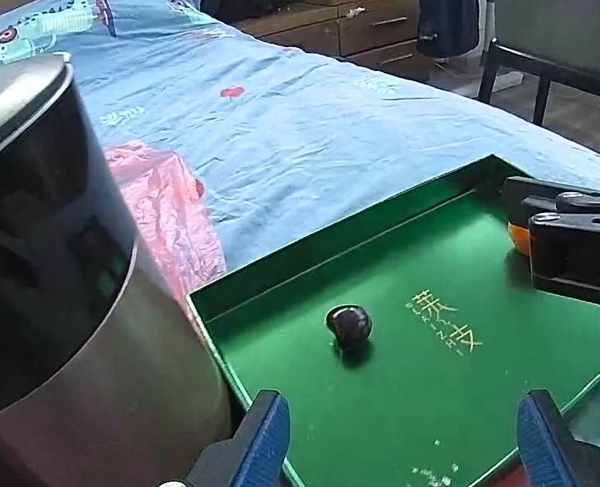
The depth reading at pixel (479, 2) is 161.7 cm.
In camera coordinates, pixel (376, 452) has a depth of 25.1 cm.
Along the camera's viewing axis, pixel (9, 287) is 12.4 cm out.
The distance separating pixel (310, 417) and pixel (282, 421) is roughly 17.1 cm.
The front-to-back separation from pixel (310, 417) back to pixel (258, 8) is 129.4 cm.
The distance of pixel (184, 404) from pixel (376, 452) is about 11.6 cm.
